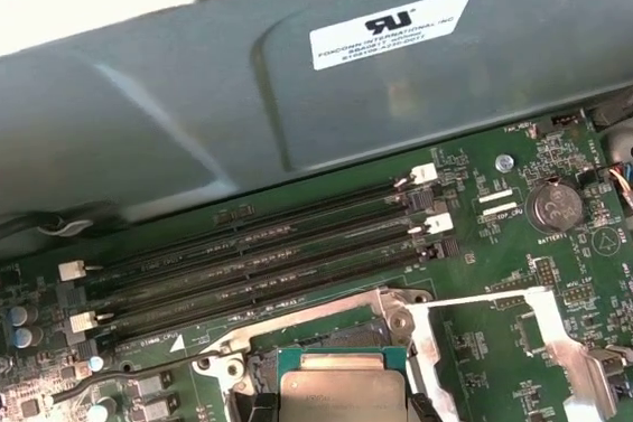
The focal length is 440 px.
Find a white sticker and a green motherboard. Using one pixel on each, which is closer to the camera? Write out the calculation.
White sticker: at (398, 27), depth ≈ 8.3 cm
Green motherboard: at (508, 208), depth ≈ 19.0 cm
Depths: 8.3 < 19.0
Answer: white sticker
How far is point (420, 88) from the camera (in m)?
0.124
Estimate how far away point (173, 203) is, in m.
0.186
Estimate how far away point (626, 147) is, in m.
0.207
